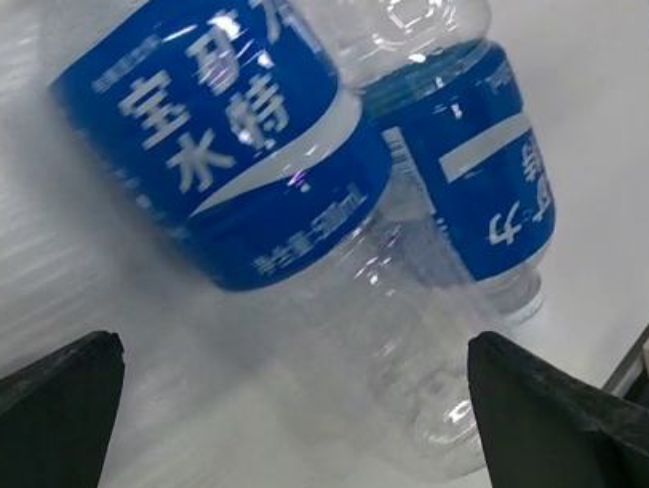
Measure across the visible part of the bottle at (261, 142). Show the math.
Real span ≈ 5.3 cm
Endpoints: (157, 219), (343, 84)
Span in pixels = sqrt((343 - 157)^2 + (219 - 84)^2) = 230 px
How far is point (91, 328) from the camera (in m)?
0.168
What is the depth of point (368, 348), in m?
0.232
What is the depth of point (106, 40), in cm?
12.5
